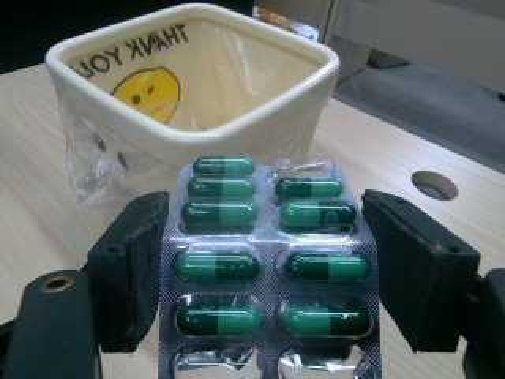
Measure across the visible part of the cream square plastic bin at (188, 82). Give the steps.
Physical size: about 19.5 cm
Opposite edges: (63, 125), (337, 56)
Size in pixels = sqrt((337 - 63)^2 + (125 - 56)^2) = 283 px
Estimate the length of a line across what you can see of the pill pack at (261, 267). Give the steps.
Physical size: about 4.9 cm
Opposite edges: (161, 267), (376, 267)
Size in pixels = 376 - 161 = 215 px
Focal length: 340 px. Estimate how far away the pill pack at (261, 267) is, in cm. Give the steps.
Depth = focal length * physical size / size in pixels = 340 * 4.9 / 215 = 7.7 cm
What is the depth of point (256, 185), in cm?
9.3
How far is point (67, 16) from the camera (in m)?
1.15
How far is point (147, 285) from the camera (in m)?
0.08
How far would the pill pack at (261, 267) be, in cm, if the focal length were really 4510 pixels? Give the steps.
Depth = focal length * physical size / size in pixels = 4510 * 4.9 / 215 = 102.8 cm
